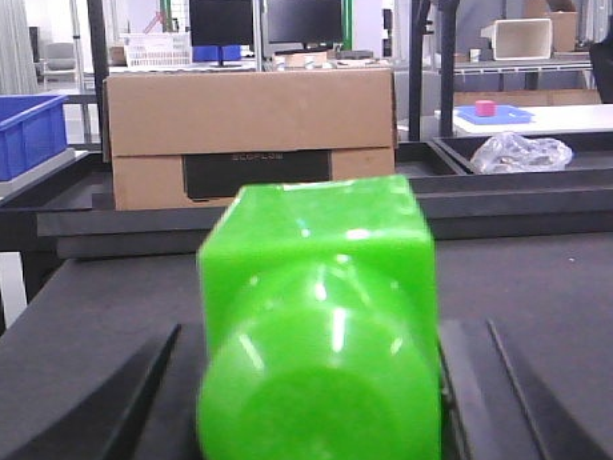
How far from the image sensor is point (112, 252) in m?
1.06

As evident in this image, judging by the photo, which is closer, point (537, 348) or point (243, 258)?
point (243, 258)

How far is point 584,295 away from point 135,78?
717 mm

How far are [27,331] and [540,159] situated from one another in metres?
1.37

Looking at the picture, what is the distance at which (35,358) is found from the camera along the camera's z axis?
2.561ft

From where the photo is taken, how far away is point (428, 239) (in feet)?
0.31

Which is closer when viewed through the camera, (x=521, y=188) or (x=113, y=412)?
(x=113, y=412)

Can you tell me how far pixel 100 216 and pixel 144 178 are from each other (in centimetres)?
8.9

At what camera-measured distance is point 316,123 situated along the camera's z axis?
3.409 feet

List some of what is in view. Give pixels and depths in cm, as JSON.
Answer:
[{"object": "shiny green block", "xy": [317, 287], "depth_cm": 8.5}, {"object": "cardboard box", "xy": [252, 134], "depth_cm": 103.7}]

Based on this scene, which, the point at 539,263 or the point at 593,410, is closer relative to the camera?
the point at 593,410

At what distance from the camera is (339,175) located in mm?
1061

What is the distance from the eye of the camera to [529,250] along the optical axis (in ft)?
3.41

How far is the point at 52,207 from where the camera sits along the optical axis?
1.52m

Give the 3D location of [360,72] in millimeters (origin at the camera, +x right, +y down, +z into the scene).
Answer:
(86, -249, 1023)

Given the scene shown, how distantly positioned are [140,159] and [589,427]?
73.1cm

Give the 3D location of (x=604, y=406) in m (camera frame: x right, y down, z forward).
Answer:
(0.285, 0.168, 0.643)

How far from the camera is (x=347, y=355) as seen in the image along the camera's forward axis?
0.08 m
